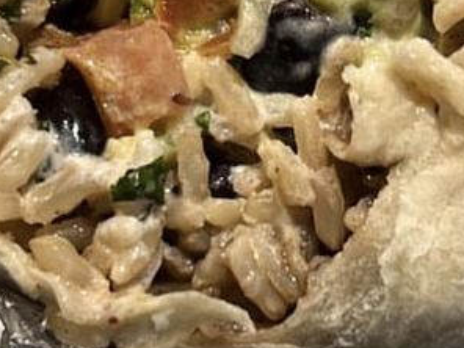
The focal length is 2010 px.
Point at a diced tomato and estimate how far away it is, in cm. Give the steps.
Location: (130, 74)
Edges: (90, 33), (168, 115)
Size in the image = sqrt((168 - 90)^2 + (115 - 33)^2) = 113 px
Physical size ≈ 1.2 cm
Depth = focal length * physical size / size in the image = 2010 * 1.2 / 113 = 21.3 cm
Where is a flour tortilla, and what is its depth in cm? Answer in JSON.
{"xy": [445, 232], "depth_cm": 20.3}
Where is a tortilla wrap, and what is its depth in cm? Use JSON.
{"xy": [389, 107], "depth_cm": 20.5}
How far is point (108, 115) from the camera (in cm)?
21.4
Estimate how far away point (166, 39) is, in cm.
21.5
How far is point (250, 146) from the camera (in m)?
0.213
